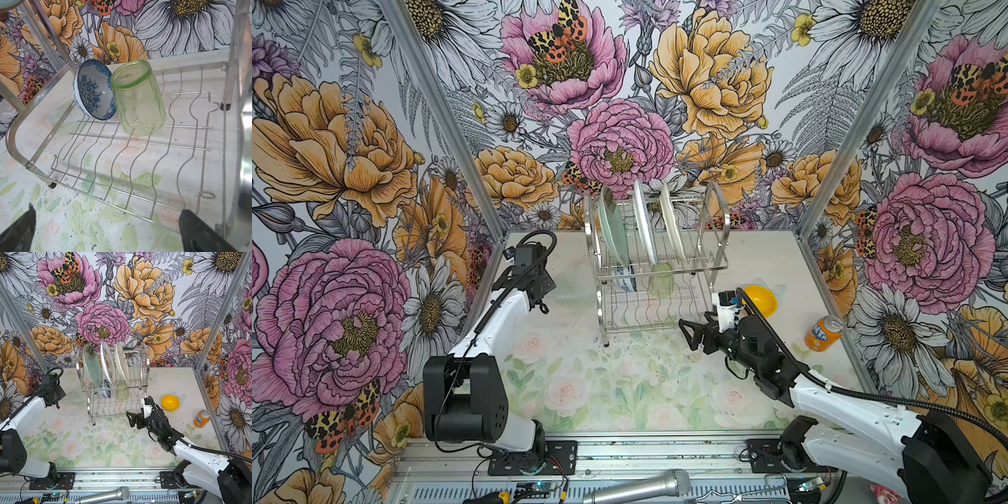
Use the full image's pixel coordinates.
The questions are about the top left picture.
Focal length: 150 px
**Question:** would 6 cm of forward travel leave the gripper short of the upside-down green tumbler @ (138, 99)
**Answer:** yes

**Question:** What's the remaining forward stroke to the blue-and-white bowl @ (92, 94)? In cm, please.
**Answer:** The along-axis distance from the fingertips to the blue-and-white bowl @ (92, 94) works out to 29.7 cm.

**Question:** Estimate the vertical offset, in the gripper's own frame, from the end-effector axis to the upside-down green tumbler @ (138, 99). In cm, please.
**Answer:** In the wrist camera image, the vertical offset of the upside-down green tumbler @ (138, 99) from the gripper's pointing line is 3.3 cm up.

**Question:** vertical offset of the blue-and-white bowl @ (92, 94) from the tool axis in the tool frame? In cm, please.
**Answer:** In the wrist camera image, the vertical offset of the blue-and-white bowl @ (92, 94) from the gripper's pointing line is 0.5 cm up.

